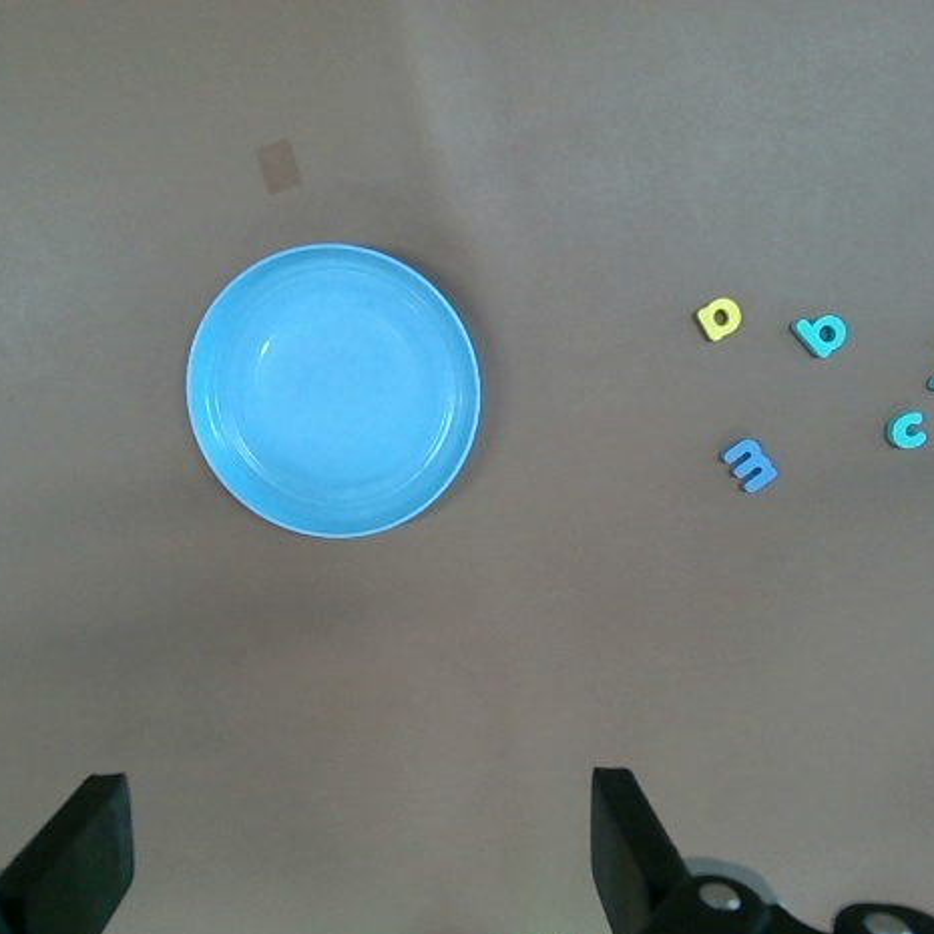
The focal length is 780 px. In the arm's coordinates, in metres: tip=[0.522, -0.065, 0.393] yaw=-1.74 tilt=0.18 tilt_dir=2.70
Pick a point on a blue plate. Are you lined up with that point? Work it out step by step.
Blue plate: pixel (334, 370)
Going straight down, the gripper lands at: (425, 435)
Gap right in the picture: about -0.062 m
Gap up in the picture: about 0.046 m
Picture right, in the arm's axes = (cos(yaw), sin(yaw)) = (cos(-1.74), sin(-1.74)) = (-0.168, -0.986)
Picture up, in the arm's axes = (-sin(yaw), cos(yaw)) = (0.986, -0.168)
Move = gap right * picture right + gap up * picture up = -0.062 * (-0.168, -0.986) + 0.046 * (0.986, -0.168) = (0.056, 0.053) m
New position = tip + move = (0.522, -0.065) + (0.056, 0.053) = (0.578, -0.012) m
Distance to move = sqrt(0.056^2 + 0.053^2) = 0.077 m
Lined up (within 0.02 m)? 0.077 >= 0.02, so no
